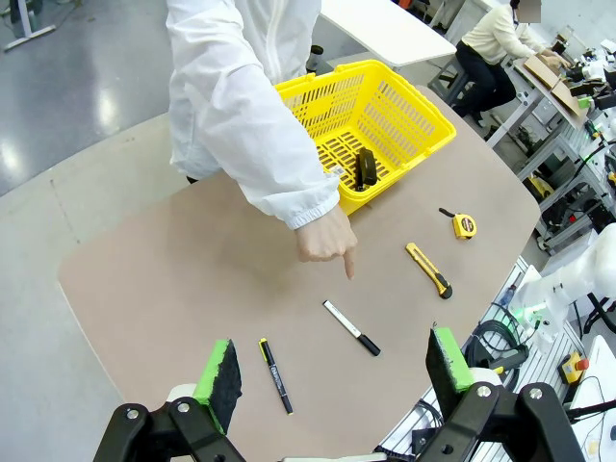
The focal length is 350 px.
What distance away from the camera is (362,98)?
766 mm

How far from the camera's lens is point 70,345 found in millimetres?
1193

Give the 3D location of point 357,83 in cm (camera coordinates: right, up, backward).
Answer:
(11.3, 33.4, -71.8)

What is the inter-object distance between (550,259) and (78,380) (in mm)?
2897

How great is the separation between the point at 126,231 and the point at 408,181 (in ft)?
2.095

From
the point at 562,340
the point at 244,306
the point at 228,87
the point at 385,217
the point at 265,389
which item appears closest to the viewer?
the point at 228,87

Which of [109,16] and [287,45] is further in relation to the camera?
[109,16]

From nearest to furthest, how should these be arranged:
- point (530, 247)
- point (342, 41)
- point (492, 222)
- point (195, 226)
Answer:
point (195, 226) → point (492, 222) → point (530, 247) → point (342, 41)

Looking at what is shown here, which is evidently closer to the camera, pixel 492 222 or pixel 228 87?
pixel 228 87

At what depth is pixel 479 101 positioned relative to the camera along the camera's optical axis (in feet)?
7.737

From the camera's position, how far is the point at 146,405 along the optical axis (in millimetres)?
458

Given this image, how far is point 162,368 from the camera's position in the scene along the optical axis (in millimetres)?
492

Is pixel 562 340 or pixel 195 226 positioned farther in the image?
pixel 562 340

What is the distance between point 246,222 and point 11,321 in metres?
1.367

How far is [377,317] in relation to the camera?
0.634 meters

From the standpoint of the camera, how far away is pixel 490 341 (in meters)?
0.842

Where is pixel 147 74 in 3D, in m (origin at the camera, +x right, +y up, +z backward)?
(-1.063, 1.069, -2.000)

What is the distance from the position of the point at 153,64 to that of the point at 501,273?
93.78 inches

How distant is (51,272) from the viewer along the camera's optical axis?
129.3 centimetres

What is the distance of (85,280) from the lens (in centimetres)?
51.7

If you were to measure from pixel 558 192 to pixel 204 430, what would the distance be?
98.72 inches

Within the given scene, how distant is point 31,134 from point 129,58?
89.4 cm

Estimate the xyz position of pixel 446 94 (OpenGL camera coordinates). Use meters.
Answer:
(1.194, 1.194, -2.661)
